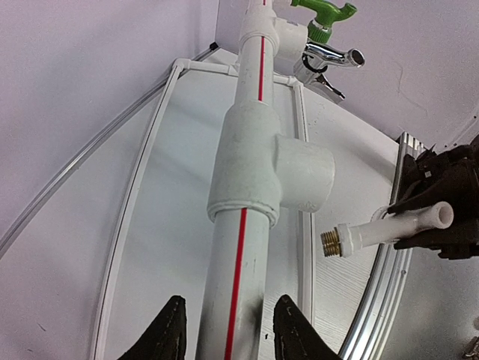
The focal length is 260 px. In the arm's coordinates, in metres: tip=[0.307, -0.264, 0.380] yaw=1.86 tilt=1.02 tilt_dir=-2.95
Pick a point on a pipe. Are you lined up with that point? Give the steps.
Pipe: pixel (238, 300)
Going straight down, the gripper lands at: (233, 304)
Gap right in the picture ≈ 0.001 m
Gap up in the picture ≈ 0.002 m
Picture right, in the arm's axes = (cos(yaw), sin(yaw)) = (cos(1.86), sin(1.86)) = (-0.285, 0.958)
Picture up, in the arm's axes = (-sin(yaw), cos(yaw)) = (-0.958, -0.285)
Move = gap right * picture right + gap up * picture up = 0.001 * (-0.285, 0.958) + 0.002 * (-0.958, -0.285) = (-0.002, 0.000) m
Target = tip + move = (0.307, -0.264) + (-0.002, 0.000) = (0.305, -0.264) m
Length of the move = sqrt((-0.002)^2 + 0.000^2) = 0.002 m
Lined up (within 0.02 m)? 0.002 < 0.02, so yes
